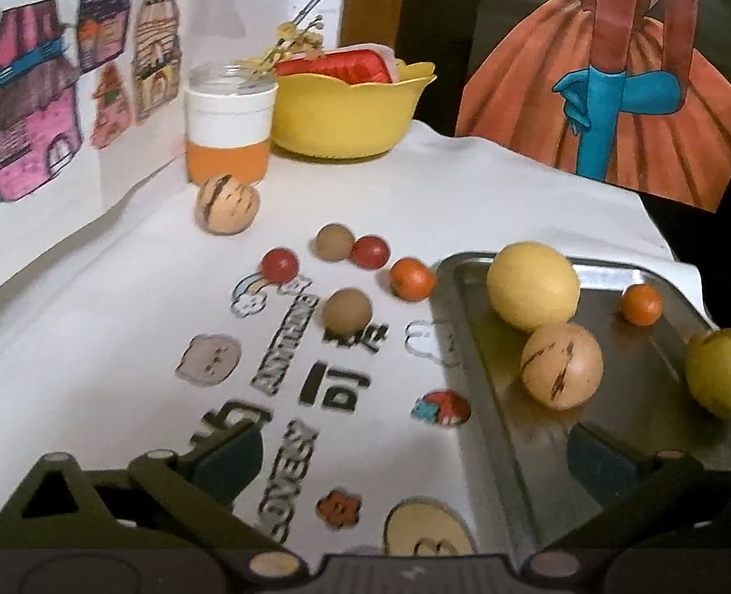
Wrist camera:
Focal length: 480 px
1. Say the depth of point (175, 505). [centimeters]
7.3 cm.
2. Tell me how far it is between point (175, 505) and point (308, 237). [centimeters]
30.6 cm.
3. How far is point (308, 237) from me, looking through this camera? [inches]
14.5 in.
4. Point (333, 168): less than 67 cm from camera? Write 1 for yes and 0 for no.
1
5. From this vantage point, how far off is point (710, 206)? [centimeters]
80.7 cm.
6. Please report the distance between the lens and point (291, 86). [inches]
16.3 in.
